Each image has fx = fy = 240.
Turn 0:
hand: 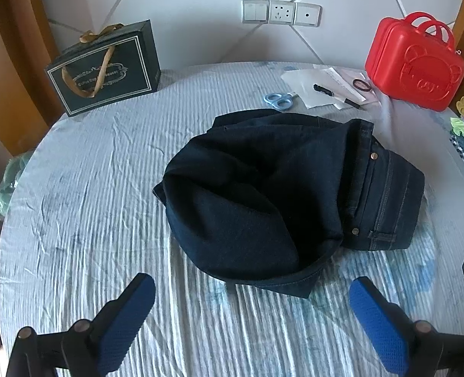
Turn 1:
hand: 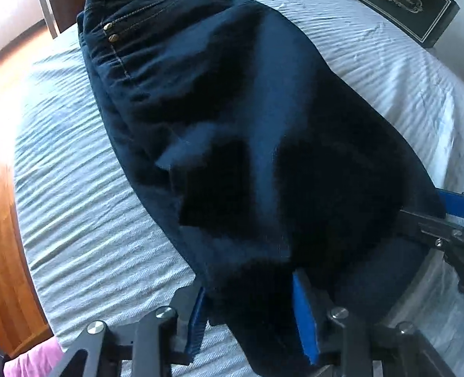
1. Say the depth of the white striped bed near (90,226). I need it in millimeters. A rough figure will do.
128
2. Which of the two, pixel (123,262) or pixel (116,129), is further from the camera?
pixel (116,129)
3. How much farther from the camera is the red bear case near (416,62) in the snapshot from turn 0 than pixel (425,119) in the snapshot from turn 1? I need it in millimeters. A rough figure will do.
170
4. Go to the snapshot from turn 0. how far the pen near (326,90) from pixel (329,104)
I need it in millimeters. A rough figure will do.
43
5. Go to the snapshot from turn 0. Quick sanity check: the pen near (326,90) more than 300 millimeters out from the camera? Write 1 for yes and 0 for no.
1
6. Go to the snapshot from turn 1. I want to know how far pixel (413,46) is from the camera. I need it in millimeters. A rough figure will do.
335
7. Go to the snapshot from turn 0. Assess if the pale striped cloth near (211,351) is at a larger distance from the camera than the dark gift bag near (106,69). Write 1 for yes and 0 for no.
0
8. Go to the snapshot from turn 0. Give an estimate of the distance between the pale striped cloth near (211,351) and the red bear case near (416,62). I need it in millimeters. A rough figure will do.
728
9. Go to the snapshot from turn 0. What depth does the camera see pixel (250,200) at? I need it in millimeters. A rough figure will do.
273
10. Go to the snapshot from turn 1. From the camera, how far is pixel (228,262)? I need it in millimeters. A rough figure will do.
104
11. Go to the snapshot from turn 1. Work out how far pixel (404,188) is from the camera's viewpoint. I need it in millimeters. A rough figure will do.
140
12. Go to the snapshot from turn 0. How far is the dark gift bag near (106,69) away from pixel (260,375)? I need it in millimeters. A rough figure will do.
623
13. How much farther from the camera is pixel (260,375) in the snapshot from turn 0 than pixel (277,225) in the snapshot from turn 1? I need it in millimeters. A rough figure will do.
114
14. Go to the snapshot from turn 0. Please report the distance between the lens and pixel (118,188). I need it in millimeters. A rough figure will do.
373
